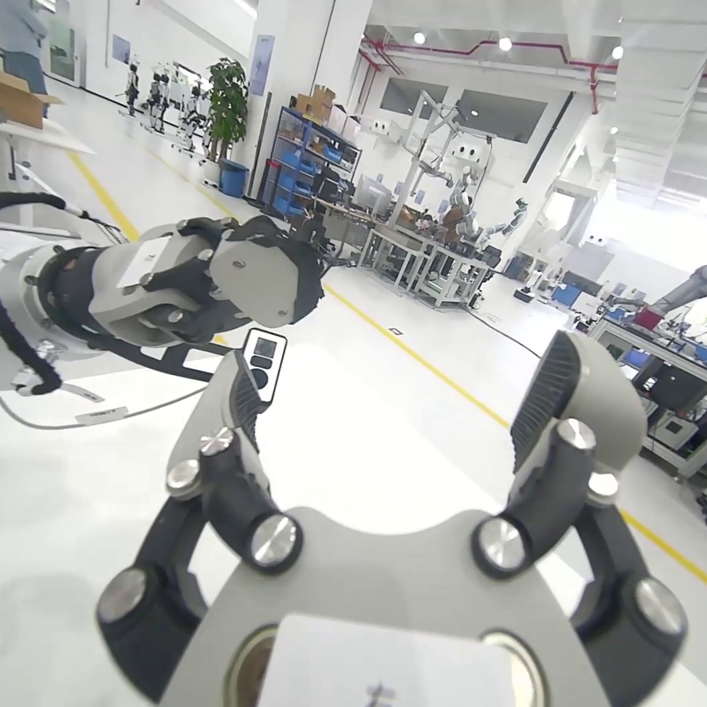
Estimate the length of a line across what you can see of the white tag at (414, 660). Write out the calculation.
Actual span: about 3.5 cm
Opposite edges: (270, 660), (510, 660)
Apparent span = 510 - 270 = 240 px
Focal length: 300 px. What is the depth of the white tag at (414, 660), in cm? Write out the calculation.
Depth = focal length * actual span / apparent span = 300 * 3.5 / 240 = 4.4 cm
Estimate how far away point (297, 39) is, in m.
4.31
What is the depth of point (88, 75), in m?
5.27
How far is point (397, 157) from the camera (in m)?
5.75
